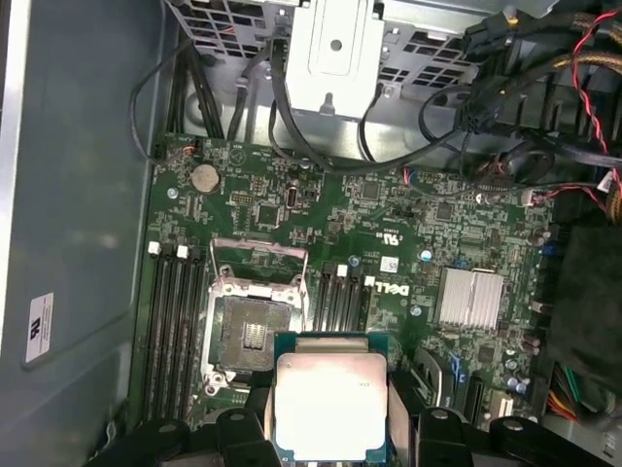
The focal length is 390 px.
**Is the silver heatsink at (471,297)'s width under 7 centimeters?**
yes

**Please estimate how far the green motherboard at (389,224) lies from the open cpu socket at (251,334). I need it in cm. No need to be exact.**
approximately 14 centimeters

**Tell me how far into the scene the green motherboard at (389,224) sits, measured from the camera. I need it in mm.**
approximately 296 millimeters

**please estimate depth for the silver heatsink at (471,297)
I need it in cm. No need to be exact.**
approximately 29 centimeters

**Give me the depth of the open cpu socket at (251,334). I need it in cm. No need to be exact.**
approximately 30 centimeters

